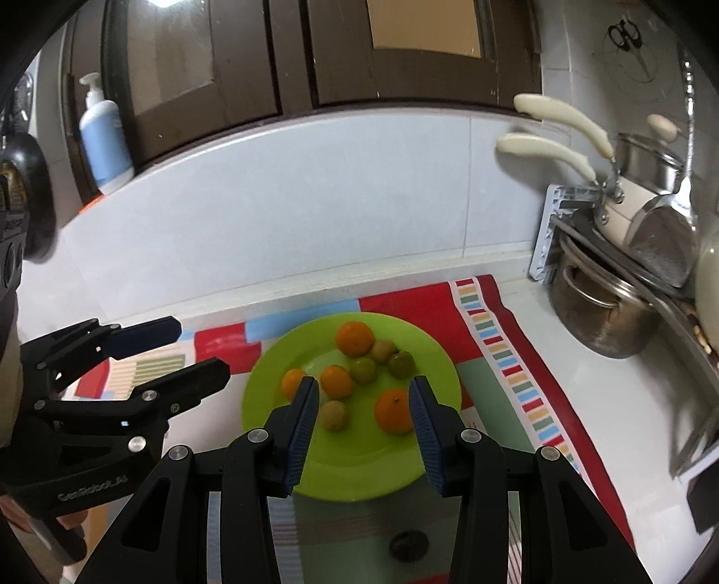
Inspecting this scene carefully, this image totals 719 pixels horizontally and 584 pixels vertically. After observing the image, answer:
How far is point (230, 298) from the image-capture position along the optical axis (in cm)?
34.3

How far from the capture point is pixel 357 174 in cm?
27.9

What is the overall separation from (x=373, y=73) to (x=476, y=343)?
0.359m

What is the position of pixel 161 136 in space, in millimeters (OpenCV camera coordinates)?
(-268, -229, 240)

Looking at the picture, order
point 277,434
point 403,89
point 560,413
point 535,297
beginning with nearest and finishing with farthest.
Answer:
point 277,434 < point 560,413 < point 403,89 < point 535,297

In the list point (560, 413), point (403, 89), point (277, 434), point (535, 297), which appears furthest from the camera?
point (535, 297)

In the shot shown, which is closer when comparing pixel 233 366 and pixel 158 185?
pixel 158 185

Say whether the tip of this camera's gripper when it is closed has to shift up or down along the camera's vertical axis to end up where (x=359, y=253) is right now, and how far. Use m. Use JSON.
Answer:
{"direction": "up", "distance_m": 0.107}

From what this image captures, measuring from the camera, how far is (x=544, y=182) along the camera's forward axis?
310 millimetres

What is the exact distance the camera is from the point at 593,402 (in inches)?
8.64

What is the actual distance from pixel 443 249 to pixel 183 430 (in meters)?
0.402

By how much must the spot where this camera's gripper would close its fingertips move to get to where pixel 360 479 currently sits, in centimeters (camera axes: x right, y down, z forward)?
(-0.4, 10.3, 6.6)

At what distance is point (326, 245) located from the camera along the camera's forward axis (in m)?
0.329

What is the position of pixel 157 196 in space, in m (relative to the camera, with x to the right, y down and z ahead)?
(-0.241, -0.131, 0.238)

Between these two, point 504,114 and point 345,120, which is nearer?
point 345,120

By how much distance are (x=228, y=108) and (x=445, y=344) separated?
1.308 feet

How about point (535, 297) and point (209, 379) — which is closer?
point (209, 379)

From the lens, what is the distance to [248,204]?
0.905 feet

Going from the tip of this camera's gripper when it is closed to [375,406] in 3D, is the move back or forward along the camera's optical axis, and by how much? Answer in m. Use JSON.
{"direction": "forward", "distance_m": 0.107}

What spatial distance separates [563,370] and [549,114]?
11.41 inches

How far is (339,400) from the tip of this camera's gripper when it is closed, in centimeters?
14.8

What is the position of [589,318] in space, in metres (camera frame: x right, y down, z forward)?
(0.281, 0.012, 0.260)

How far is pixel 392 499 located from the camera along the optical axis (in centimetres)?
19.0

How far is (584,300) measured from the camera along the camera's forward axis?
259 mm

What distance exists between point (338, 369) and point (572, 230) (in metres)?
0.328

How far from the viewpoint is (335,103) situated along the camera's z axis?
270mm

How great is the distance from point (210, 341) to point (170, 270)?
113 mm
